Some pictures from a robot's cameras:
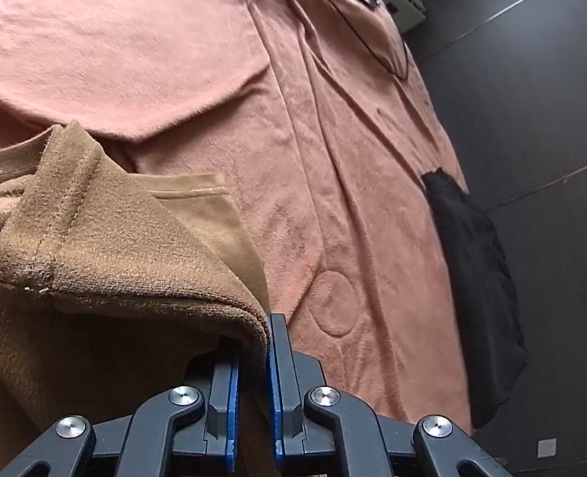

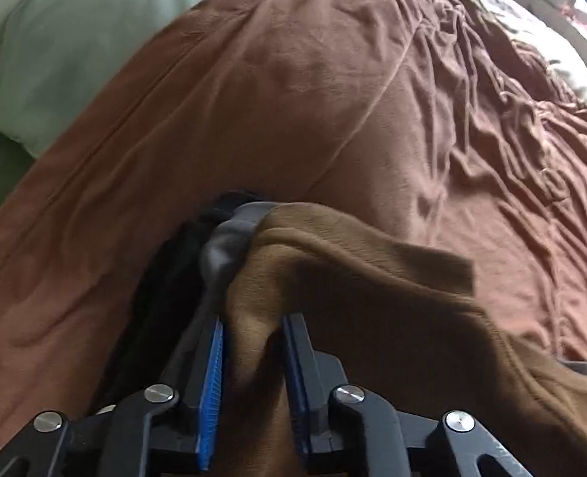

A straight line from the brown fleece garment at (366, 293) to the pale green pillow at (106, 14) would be 252 mm long.
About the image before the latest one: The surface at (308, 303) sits 268 mm from the camera.
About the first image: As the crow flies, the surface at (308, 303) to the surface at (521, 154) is 1320 mm.
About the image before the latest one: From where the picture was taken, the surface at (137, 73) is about 226 mm away.
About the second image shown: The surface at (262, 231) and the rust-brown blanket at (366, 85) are 155 mm apart.
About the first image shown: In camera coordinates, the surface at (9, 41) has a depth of 160 mm.
